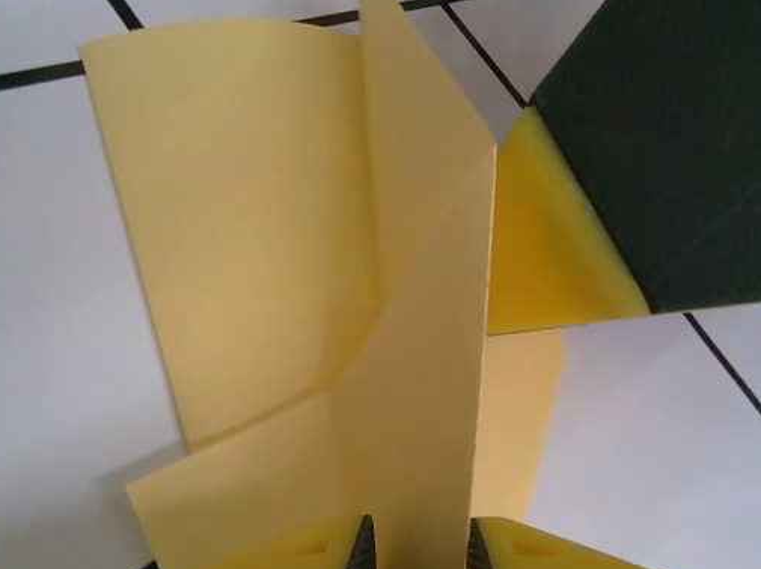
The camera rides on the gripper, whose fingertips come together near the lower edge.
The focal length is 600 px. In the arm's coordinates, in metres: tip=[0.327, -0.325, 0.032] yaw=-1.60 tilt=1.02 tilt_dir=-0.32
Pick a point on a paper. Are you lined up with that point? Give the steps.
Paper: at (265, 219)
Going straight down, the gripper lands at: (422, 543)
Gap right in the picture ≈ -0.029 m
Gap up in the picture ≈ 0.070 m
Picture right, in the arm's axes = (cos(yaw), sin(yaw)) = (cos(-1.60), sin(-1.60)) = (-0.029, -1.000)
Picture up, in the arm's axes = (-sin(yaw), cos(yaw)) = (1.000, -0.029)
Move = gap right * picture right + gap up * picture up = -0.029 * (-0.029, -1.000) + 0.070 * (1.000, -0.029) = (0.071, 0.027) m
Goal = tip + move = (0.327, -0.325) + (0.071, 0.027) = (0.398, -0.298) m
Length of the move = sqrt(0.071^2 + 0.027^2) = 0.076 m
Lined up (within 0.02 m)? 0.076 >= 0.02, so no
